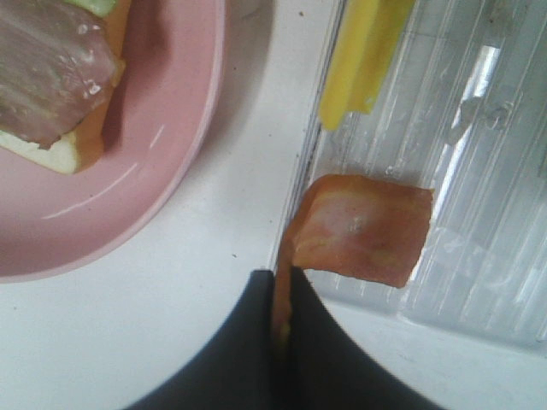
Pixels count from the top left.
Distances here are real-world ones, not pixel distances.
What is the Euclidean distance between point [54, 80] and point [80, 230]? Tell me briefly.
The straight-line distance between point [54, 80] and point [80, 230] is 6.5 cm.
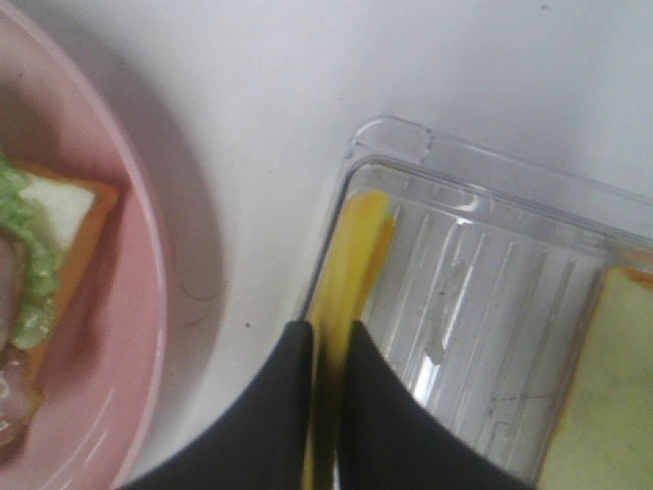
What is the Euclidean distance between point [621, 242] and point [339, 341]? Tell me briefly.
The straight-line distance between point [621, 242] and point [339, 341] is 13.1 cm.
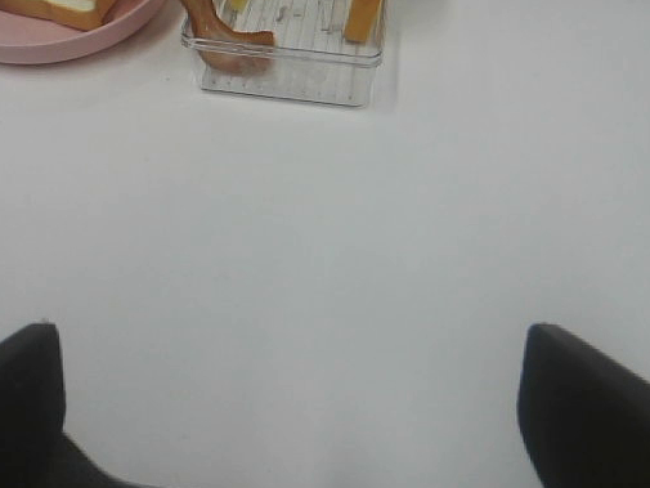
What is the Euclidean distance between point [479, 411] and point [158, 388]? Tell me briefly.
The straight-line distance between point [479, 411] and point [158, 388] is 16.1 cm.
